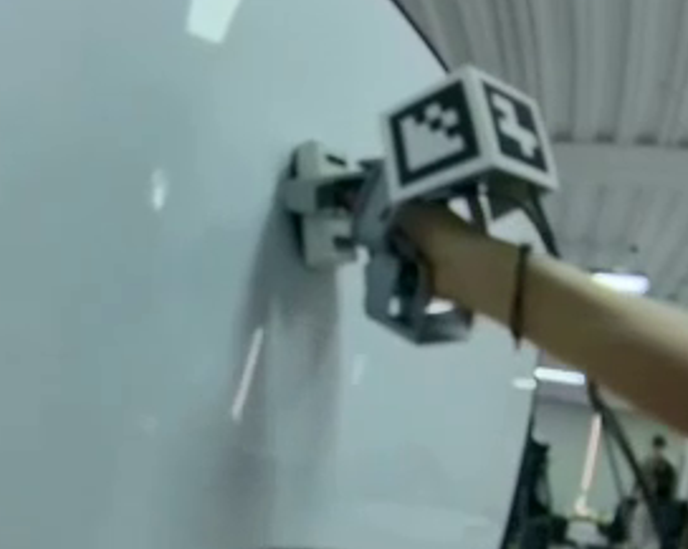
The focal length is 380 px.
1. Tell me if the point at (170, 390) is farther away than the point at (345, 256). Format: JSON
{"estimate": false}
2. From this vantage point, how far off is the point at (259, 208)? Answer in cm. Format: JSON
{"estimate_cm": 32.6}
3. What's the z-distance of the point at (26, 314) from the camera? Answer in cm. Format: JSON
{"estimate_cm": 18.1}
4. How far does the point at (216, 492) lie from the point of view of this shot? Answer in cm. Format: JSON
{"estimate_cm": 25.7}
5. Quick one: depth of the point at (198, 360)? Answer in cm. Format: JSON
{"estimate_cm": 26.4}
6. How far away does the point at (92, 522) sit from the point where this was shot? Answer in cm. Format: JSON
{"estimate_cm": 18.2}
